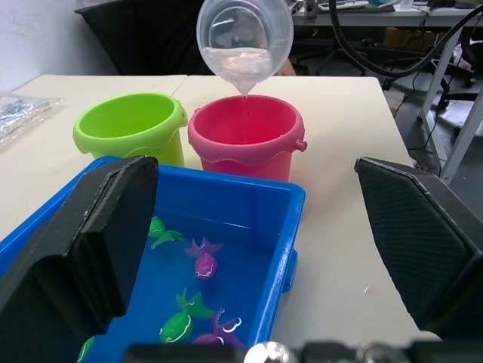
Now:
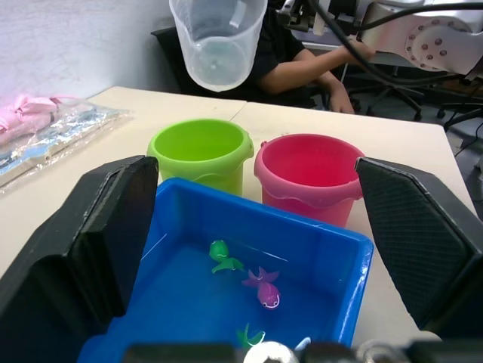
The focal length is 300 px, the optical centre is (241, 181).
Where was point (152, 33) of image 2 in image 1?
[76, 11]
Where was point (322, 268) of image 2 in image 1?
[263, 224]
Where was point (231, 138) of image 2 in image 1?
[161, 108]
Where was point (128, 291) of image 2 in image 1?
on the gripper
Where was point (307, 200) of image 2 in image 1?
[241, 159]
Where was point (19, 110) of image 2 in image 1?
out of view
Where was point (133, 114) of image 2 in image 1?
[66, 102]
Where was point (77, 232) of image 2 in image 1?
on the gripper
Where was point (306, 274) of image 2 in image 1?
[249, 233]
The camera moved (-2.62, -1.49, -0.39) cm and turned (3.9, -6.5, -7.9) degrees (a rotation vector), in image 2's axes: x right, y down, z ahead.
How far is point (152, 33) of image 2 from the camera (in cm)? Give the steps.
Same point in image 1: (76, 11)
Lens distortion: small
Corrected for the turn = (76, 11) rotated by (-3.9, 6.5, 7.9) degrees = (144, 27)
Disparity in x = 144 - 152 = -8 px, too small to triangulate
Depth by eye ≈ 85.4 cm
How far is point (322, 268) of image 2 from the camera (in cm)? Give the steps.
Same point in image 1: (263, 224)
Lens distortion: small
Corrected for the turn = (263, 224) rotated by (-3.9, 6.5, 7.9) degrees = (290, 251)
Disparity in x = 290 - 322 = -32 px
Pixels from centre = 290 - 241 = 49 px
Depth = (focal length * move right - pixels from centre * move ahead) / disparity = (300 * (-2.62) - 49 * (-0.39)) / (-32) = (-786 - (-19.11)) / (-32) = -766.89 / (-32) = 24.0 cm
